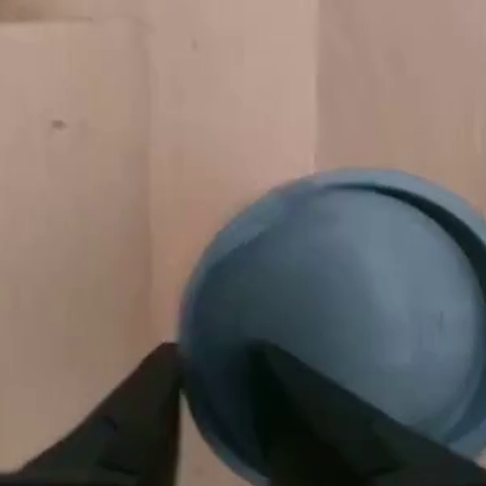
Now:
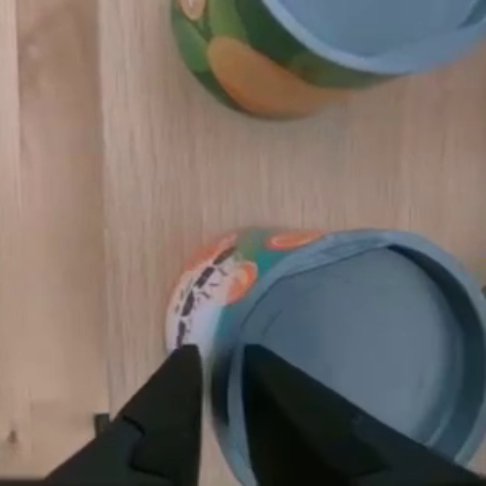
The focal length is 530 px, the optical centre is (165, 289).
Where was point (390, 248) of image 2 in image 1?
moved
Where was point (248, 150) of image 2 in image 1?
out of view
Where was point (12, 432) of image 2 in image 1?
out of view
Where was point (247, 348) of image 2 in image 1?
on the gripper
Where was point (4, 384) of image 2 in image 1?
out of view
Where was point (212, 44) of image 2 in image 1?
out of view
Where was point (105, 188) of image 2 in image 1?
out of view
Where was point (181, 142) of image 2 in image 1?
out of view
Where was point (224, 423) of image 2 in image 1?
on the gripper
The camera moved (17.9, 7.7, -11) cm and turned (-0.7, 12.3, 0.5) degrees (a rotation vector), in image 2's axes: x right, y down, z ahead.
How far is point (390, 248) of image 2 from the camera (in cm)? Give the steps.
Match in image 1: it moved, so can't triangulate
Depth ≈ 11.8 cm
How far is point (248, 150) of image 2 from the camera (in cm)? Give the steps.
Match in image 1: out of view, so can't triangulate
Depth ≈ 15.5 cm
